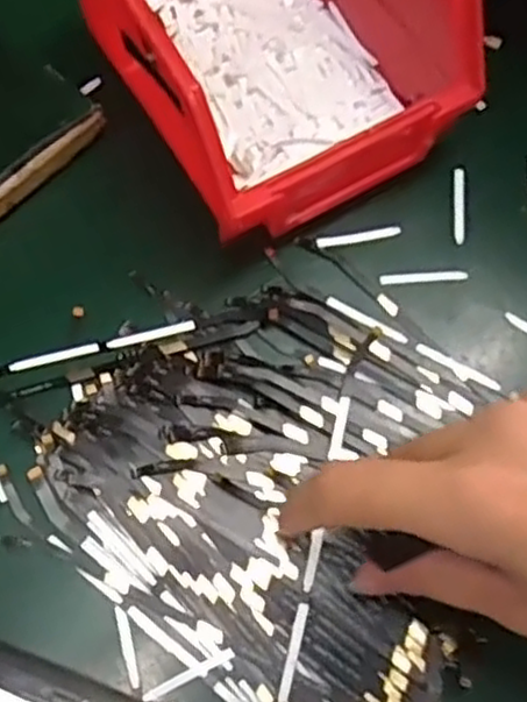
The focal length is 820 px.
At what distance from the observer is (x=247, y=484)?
0.887 feet

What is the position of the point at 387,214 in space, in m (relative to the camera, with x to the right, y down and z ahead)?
(0.047, -0.051, 0.322)

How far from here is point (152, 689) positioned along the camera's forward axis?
250mm

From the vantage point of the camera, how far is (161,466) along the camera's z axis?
0.270 meters

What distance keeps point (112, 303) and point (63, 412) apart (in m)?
0.046

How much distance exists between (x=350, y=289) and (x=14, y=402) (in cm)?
12.8

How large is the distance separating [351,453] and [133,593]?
86 mm

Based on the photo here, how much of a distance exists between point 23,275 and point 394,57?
0.164 m

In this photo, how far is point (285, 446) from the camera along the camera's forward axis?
0.278m

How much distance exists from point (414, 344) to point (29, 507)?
0.478ft

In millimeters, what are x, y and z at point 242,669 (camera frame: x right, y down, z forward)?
(-6, 100, 252)

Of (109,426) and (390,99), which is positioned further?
(390,99)

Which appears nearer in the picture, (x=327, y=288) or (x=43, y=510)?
(x=43, y=510)

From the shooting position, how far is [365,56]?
33.3 cm

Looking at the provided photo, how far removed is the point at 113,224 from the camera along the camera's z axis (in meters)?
0.313

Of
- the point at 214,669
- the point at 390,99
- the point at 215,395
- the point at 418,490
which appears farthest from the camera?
the point at 390,99

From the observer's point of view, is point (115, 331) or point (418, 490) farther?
point (115, 331)

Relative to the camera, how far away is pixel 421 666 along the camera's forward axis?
0.826 feet

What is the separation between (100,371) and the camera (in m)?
0.285

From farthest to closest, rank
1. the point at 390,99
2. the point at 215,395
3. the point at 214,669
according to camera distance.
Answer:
the point at 390,99
the point at 215,395
the point at 214,669

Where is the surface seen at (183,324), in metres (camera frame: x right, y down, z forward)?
(-0.029, -0.009, 0.297)

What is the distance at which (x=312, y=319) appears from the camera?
11.85 inches

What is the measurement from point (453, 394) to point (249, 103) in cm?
13.7
